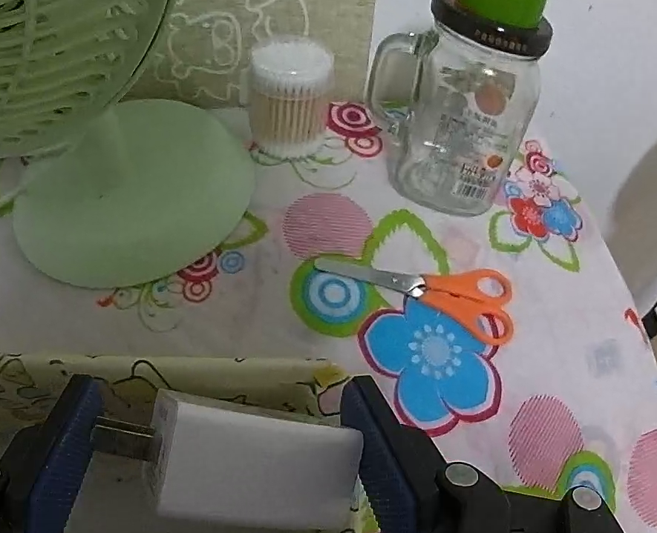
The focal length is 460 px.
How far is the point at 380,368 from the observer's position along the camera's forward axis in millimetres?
241

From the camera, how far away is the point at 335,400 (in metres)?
0.13

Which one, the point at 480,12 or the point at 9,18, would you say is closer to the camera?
the point at 9,18

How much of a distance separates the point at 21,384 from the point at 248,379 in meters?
0.08

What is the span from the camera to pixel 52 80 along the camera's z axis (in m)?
0.12

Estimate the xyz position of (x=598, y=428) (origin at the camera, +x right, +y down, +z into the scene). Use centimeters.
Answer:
(17.1, 9.5, 23.2)

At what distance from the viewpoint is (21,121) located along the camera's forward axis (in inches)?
5.03

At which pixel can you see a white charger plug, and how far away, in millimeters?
(259, 465), 89 millimeters

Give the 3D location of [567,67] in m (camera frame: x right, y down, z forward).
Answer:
(0.262, -0.201, 0.401)

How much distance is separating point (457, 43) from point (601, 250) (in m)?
0.20

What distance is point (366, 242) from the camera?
11.43 inches

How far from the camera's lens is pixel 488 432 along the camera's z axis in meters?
0.23

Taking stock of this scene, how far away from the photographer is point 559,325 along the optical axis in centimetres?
27.1

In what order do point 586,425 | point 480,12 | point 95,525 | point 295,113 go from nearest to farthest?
point 95,525
point 480,12
point 586,425
point 295,113

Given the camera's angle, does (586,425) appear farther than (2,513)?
Yes

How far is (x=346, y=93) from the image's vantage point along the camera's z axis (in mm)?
375

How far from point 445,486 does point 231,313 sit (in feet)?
0.62

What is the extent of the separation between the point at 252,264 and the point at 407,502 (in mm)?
208
